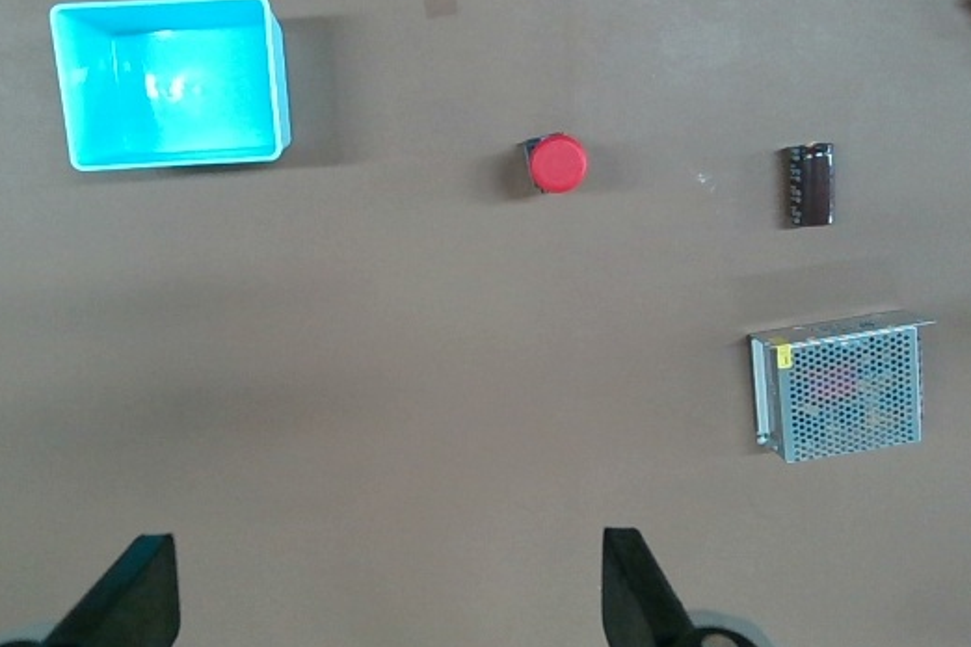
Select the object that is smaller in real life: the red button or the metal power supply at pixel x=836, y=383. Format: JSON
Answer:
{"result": "red button"}
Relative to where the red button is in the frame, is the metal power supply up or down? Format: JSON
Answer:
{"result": "down"}
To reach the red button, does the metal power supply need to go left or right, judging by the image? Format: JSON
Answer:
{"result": "left"}
